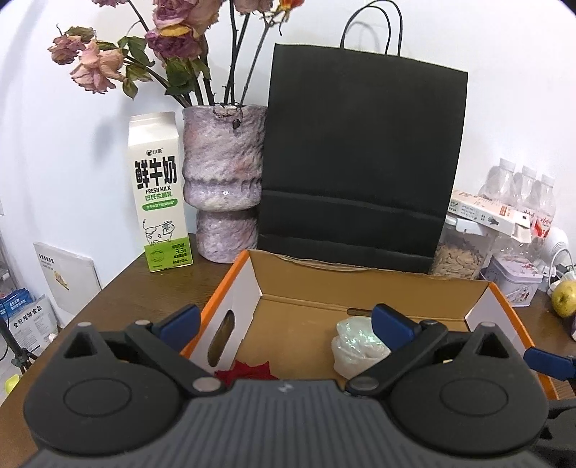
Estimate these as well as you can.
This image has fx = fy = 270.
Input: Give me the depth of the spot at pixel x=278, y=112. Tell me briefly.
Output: Around 0.311 m.
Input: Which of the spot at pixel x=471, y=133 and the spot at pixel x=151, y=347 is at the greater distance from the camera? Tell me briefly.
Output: The spot at pixel x=471, y=133.
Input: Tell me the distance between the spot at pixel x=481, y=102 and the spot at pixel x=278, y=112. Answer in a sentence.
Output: The distance is about 0.358 m.
